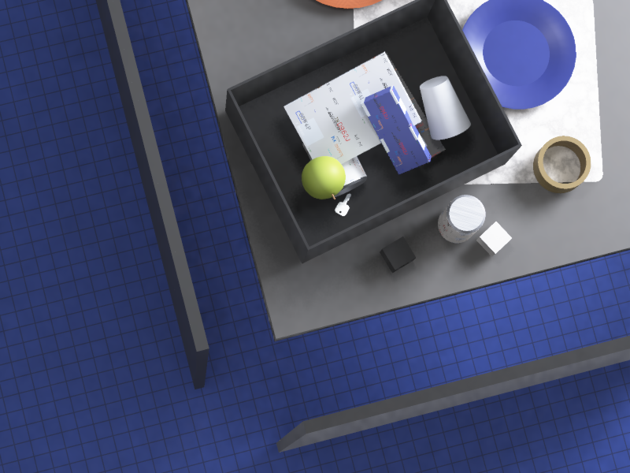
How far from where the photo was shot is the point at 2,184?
12.658 ft

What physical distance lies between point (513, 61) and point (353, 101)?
0.34 meters

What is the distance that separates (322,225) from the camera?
3272 millimetres

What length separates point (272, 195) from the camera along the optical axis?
3214mm

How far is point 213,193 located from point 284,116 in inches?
24.46

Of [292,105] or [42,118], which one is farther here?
[42,118]

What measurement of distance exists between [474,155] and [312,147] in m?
0.30

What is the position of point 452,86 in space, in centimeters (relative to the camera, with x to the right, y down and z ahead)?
(24.2, -26.4, 332.3)

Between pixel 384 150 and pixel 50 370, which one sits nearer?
pixel 384 150

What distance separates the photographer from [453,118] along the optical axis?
10.496 feet

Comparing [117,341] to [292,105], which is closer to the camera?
[292,105]

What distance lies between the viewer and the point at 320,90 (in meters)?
3.18

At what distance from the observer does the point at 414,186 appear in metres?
3.29

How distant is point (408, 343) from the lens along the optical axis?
12.685 feet

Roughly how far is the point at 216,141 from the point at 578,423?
944mm

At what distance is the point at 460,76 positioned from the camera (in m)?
3.31

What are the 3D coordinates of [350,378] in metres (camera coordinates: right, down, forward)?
(0.073, 0.290, 3.848)
